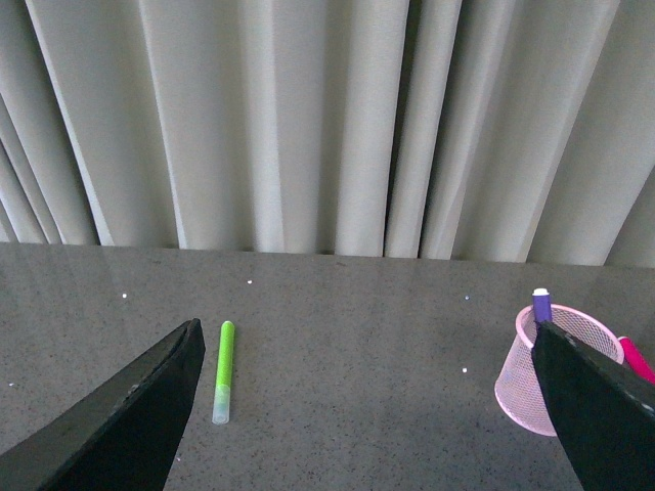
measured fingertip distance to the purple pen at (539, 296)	35.2 centimetres
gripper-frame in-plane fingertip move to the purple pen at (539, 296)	right 19.7 centimetres, down 16.5 centimetres
